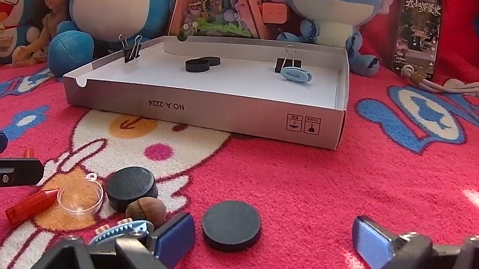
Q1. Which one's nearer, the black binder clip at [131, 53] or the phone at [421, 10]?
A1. black binder clip

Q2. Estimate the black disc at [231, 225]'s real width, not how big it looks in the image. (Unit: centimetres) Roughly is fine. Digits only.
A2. 3

